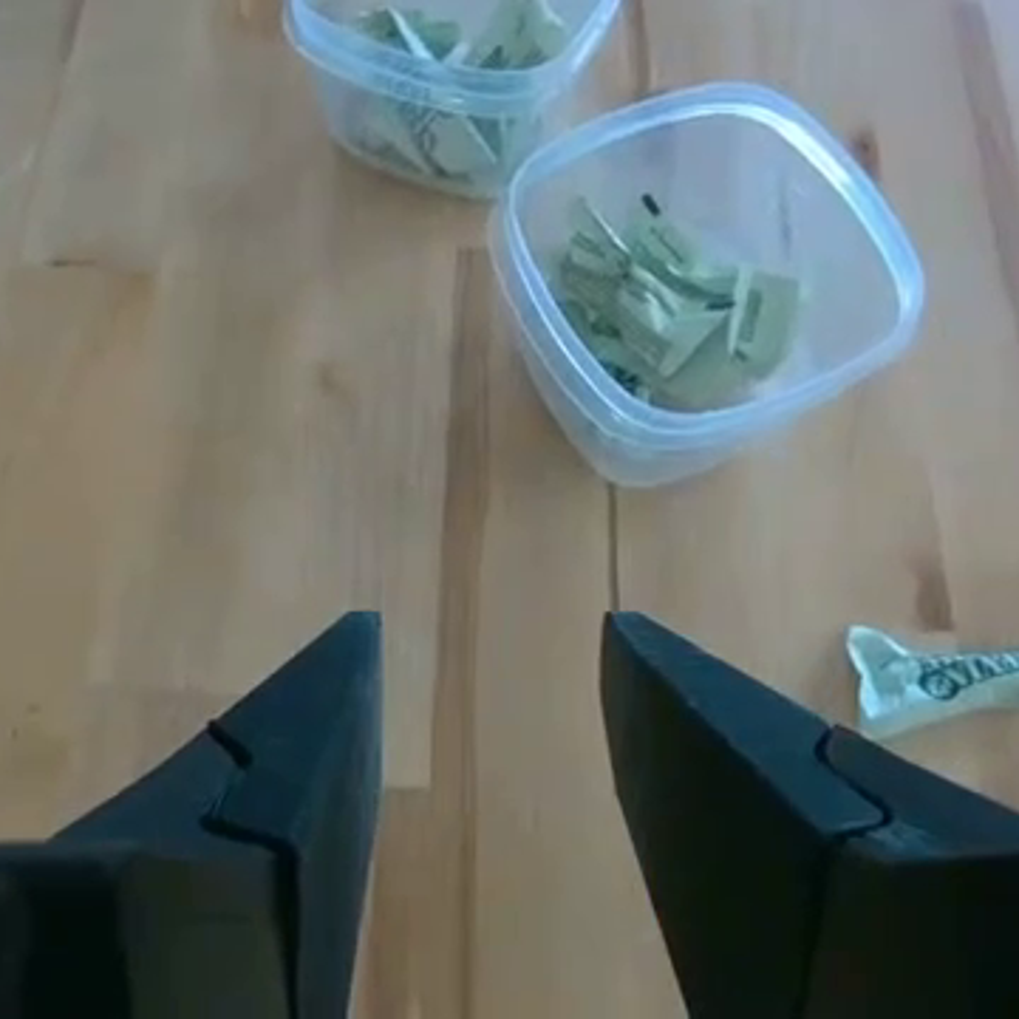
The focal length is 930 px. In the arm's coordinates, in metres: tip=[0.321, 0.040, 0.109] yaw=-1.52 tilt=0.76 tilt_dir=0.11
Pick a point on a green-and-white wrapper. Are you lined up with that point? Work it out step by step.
Green-and-white wrapper: at (924, 689)
Going straight down, the gripper lands at: (495, 781)
Offset right in the image: about 0.100 m
Offset up in the image: about 0.019 m
Image right, in the arm's axes = (cos(yaw), sin(yaw)) = (cos(-1.52), sin(-1.52)) = (0.051, -0.999)
Image up, in the arm's axes = (-sin(yaw), cos(yaw)) = (0.999, 0.051)
Move = offset right * image right + offset up * image up = 0.100 * (0.051, -0.999) + 0.019 * (0.999, 0.051) = (0.024, -0.099) m
Target = tip + move = (0.321, 0.040) + (0.024, -0.099) = (0.345, -0.059) m
Length of the move = sqrt(0.024^2 + (-0.099)^2) = 0.102 m
Lined up (within 0.02 m)? 0.102 >= 0.02, so no
